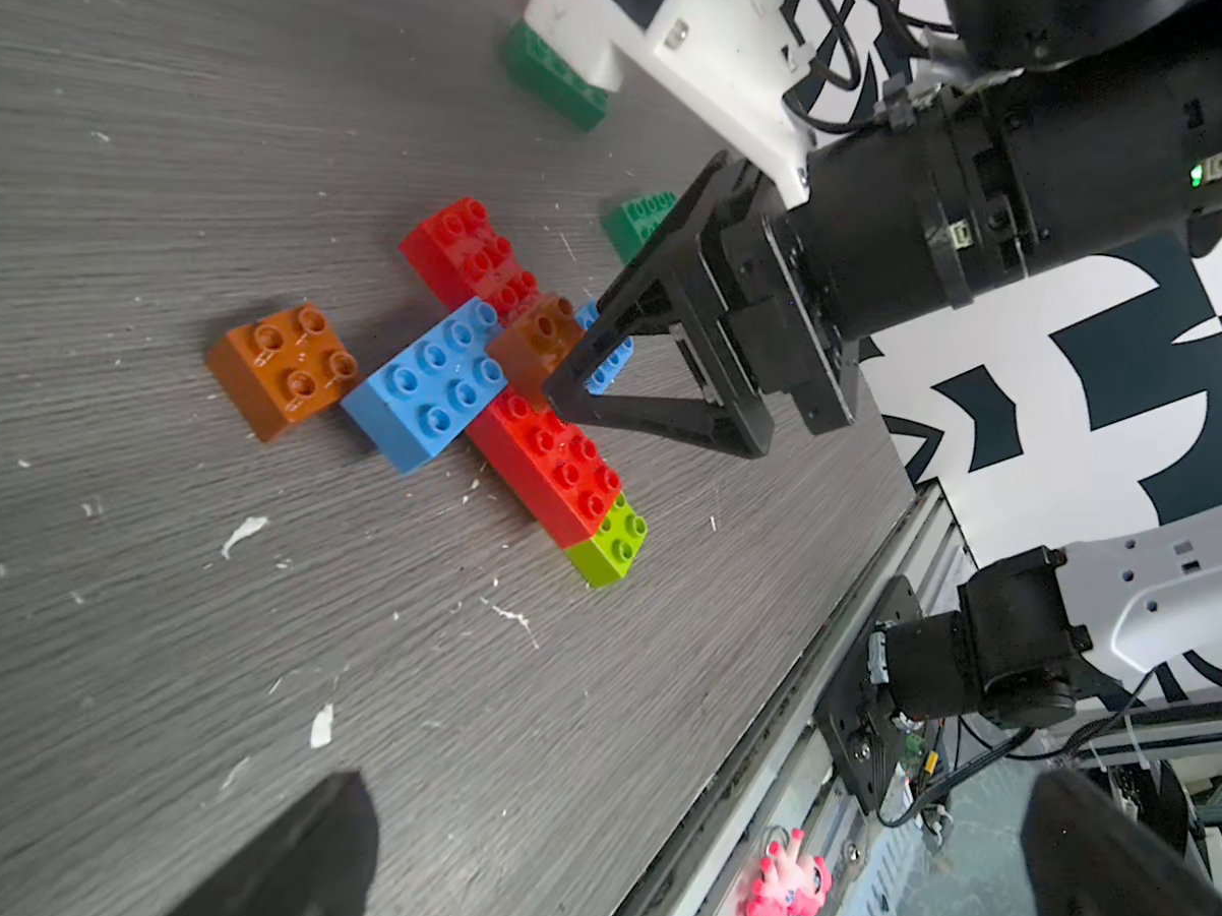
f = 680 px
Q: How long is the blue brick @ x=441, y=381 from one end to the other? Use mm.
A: 51
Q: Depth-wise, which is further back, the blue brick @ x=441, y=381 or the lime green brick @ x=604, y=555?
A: lime green brick
